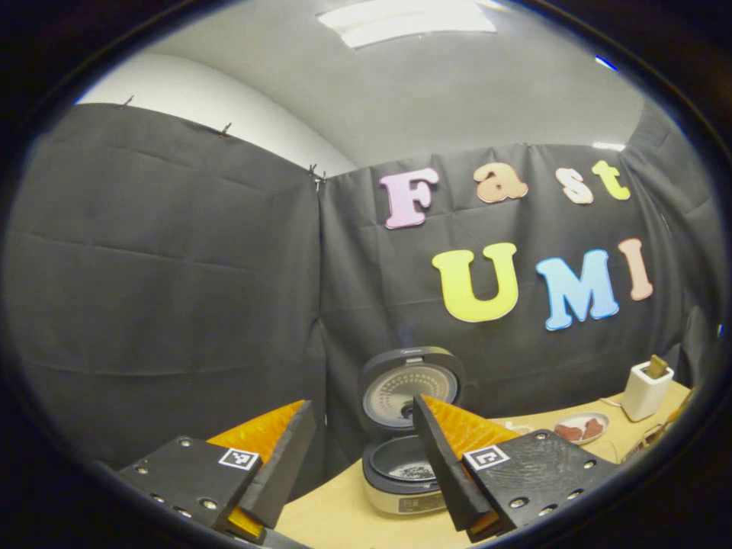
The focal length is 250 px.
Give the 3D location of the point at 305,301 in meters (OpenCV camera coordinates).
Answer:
(-0.280, 0.142, 1.092)

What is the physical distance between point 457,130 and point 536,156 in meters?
1.737

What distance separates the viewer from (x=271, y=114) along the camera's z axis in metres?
1.833

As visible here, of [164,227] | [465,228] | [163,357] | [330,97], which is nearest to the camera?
[163,357]

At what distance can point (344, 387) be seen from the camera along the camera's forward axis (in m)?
1.004

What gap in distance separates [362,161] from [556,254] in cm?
294.7

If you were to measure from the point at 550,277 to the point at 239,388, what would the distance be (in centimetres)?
125.7

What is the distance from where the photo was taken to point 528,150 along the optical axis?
0.925 m

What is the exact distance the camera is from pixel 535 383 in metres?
0.695

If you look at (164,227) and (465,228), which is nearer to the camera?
(164,227)

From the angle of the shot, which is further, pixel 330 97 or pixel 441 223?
pixel 330 97

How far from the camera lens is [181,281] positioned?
61.7 cm

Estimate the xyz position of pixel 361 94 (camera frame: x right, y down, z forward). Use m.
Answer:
(-0.046, -2.130, 1.885)

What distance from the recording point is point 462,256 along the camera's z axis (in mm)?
950

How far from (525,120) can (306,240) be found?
2.696 m

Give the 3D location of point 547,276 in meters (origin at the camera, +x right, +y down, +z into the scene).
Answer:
(0.727, 0.008, 0.777)

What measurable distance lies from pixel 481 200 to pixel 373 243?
570 millimetres

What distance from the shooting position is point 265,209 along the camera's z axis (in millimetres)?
1025

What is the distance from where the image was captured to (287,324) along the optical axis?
0.965m

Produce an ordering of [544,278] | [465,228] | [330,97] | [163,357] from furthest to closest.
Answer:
[330,97], [465,228], [544,278], [163,357]

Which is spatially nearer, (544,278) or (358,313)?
(544,278)

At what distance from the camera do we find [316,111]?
2.156 metres

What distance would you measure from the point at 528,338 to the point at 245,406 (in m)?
1.084
